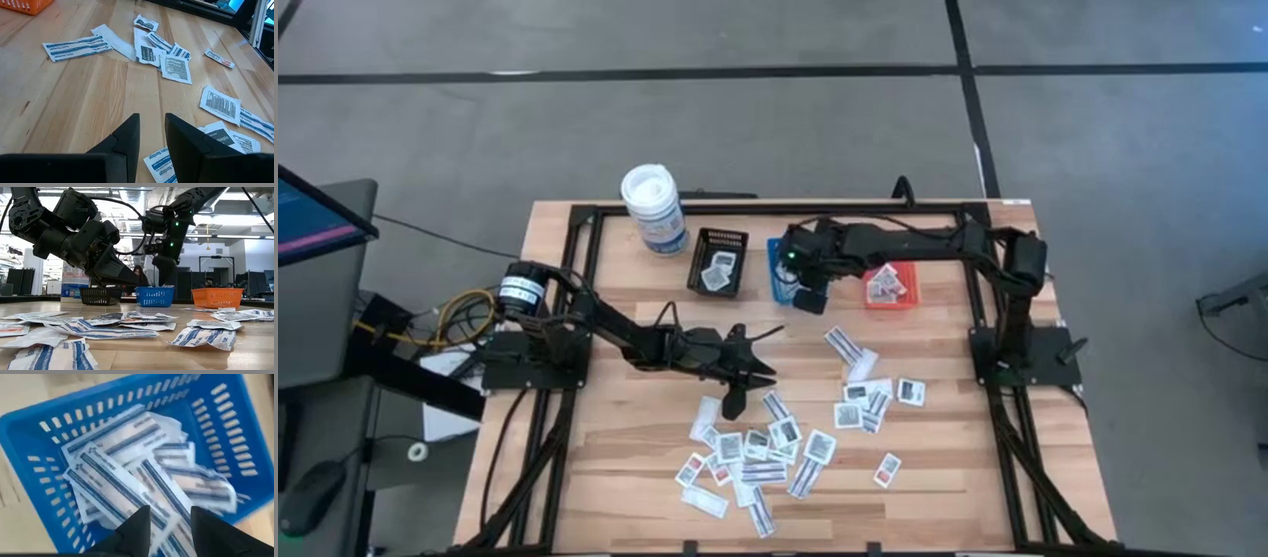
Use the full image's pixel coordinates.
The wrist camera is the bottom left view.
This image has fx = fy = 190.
How far is it from the fingertips to the blue tray at 16,426 in millimetres?
94
